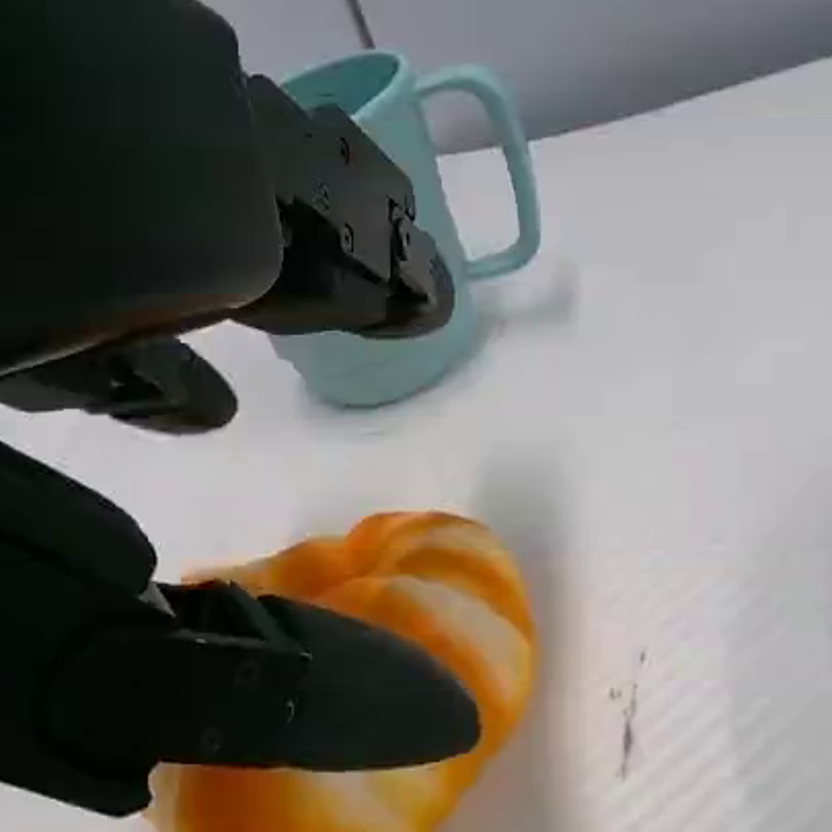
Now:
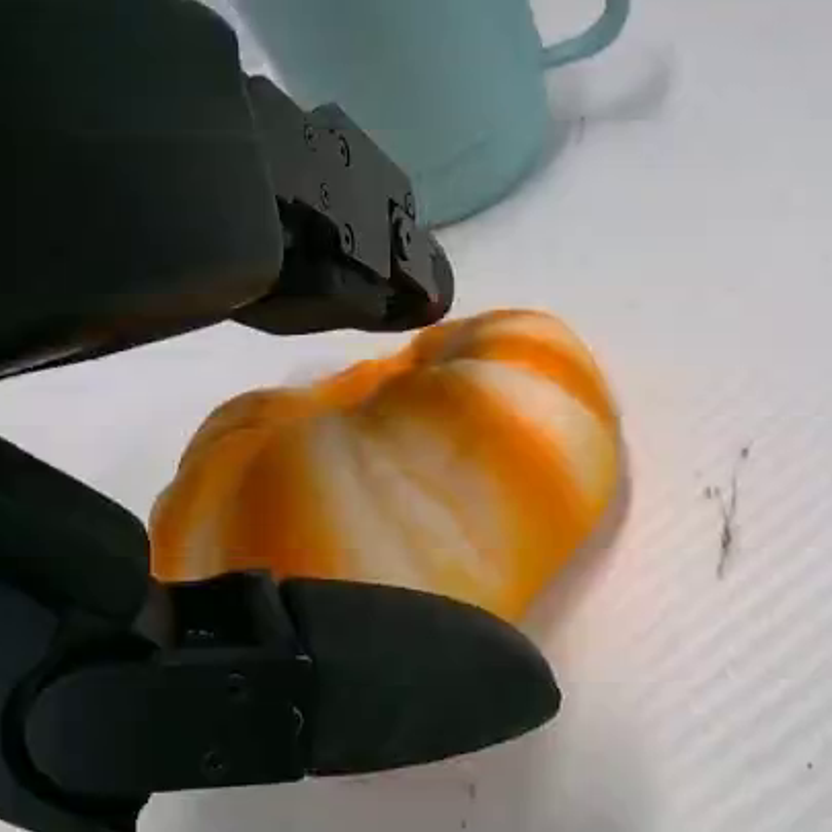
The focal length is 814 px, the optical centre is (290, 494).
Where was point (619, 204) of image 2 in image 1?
[533, 406]
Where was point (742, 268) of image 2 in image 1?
[638, 479]
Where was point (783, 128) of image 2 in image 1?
[669, 352]
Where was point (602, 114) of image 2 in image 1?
[518, 317]
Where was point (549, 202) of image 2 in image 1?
[473, 396]
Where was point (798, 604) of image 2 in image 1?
[689, 806]
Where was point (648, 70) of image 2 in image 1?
[556, 282]
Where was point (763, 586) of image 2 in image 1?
[659, 786]
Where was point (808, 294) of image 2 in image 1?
[692, 511]
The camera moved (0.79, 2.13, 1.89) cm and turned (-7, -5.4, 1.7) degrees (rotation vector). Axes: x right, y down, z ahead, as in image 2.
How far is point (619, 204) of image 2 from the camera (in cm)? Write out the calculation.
Match in image 1: (533, 406)
Lens distortion: small
With the camera's turn undone = (533, 406) rotated by (7, 5.4, -1.7) degrees = (621, 290)
Parallax in y = 290 - 204 = 86 px
Pixels from centre = 290 - 494 = -204 px
Depth = (focal length * move down - pixels from centre * move ahead) / parallax = (814 * 2.13 - (-204) * 1.89) / 86 = (1733.82 - (-385.56)) / 86 = 2119.38 / 86 = 24.6 cm
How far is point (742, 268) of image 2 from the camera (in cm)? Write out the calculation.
Match in image 1: (638, 479)
Lens distortion: small
With the camera's turn undone = (638, 479) rotated by (7, 5.4, -1.7) degrees = (735, 363)
Parallax in y = 363 - 268 = 95 px
Pixels from centre = 363 - 494 = -131 px
Depth = (focal length * move down - pixels from centre * move ahead) / parallax = (814 * 2.13 - (-131) * 1.89) / 95 = (1733.82 - (-247.59)) / 95 = 1981.41 / 95 = 20.9 cm
